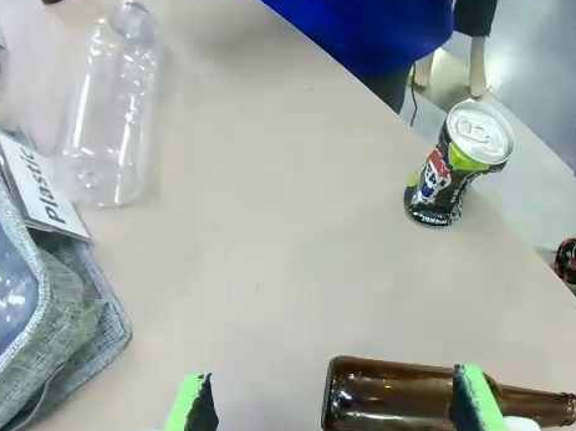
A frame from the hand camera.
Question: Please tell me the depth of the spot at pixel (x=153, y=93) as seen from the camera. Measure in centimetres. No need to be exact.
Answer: ~43 centimetres

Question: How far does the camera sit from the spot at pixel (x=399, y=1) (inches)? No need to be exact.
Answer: ~20 inches

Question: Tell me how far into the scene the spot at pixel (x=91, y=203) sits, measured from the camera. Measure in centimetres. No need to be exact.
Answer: ~38 centimetres

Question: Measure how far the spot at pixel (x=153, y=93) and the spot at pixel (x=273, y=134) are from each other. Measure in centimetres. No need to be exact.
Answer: ~14 centimetres

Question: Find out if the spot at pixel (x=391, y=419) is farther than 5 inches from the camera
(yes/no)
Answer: yes

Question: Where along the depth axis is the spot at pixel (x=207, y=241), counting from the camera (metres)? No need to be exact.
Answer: ~0.36 metres

